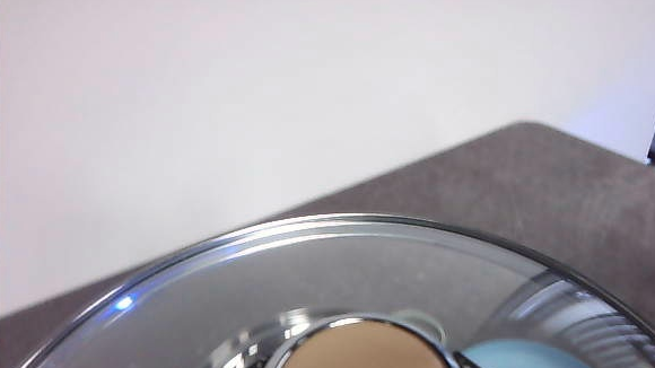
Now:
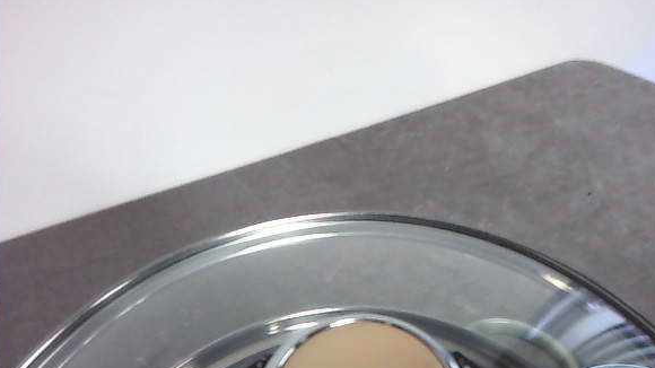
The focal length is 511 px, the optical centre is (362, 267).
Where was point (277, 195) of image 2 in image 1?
hidden
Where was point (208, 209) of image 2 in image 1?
hidden
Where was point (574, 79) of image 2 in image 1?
[516, 138]
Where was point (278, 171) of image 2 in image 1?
hidden
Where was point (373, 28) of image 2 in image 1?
[351, 118]
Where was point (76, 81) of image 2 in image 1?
[148, 173]
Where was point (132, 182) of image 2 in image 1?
[183, 236]
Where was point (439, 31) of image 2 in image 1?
[402, 113]
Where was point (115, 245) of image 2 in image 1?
hidden
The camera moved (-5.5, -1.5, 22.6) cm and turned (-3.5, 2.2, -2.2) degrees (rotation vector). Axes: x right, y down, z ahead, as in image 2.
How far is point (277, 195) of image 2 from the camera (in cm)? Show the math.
In image 1: hidden, so can't triangulate
Depth ≈ 60.2 cm
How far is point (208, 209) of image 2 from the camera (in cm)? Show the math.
In image 1: hidden, so can't triangulate
Depth ≈ 58.1 cm
